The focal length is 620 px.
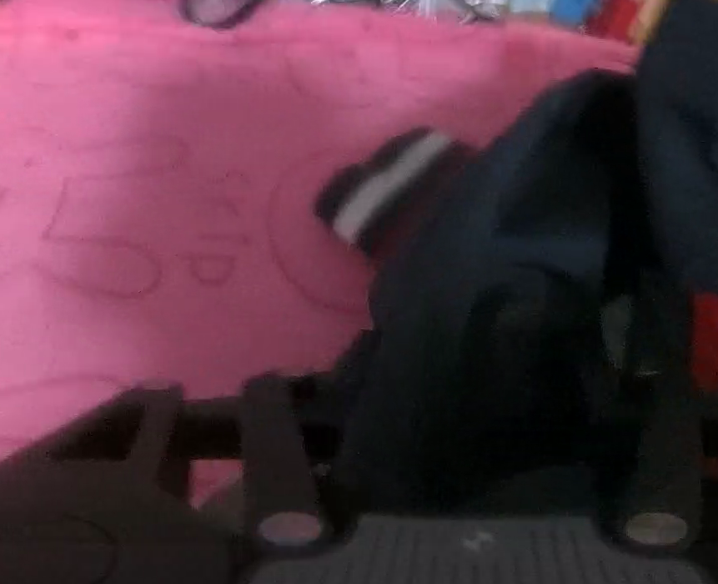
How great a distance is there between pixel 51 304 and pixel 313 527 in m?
0.145

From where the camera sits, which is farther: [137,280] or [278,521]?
[137,280]

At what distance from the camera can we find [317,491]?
0.072m

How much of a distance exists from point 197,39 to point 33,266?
0.128 metres

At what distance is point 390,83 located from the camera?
0.260 meters

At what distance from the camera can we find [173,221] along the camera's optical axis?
204mm

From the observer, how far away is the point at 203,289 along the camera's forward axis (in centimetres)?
19.2

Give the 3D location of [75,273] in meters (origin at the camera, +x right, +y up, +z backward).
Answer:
(-0.091, 0.003, -0.186)

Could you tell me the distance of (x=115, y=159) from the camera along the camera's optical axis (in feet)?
0.698

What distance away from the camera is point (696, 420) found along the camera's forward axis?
7.7 centimetres

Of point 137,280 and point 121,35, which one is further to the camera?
point 121,35

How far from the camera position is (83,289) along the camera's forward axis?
0.601ft

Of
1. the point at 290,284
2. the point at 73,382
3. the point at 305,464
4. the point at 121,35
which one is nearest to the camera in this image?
the point at 305,464

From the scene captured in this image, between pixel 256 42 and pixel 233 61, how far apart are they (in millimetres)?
16

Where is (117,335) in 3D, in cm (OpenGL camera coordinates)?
(-7.2, -1.5, -17.8)

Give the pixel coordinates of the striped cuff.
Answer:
[387, 191]

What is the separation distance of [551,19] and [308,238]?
22.4 centimetres

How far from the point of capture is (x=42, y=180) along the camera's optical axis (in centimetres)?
20.1
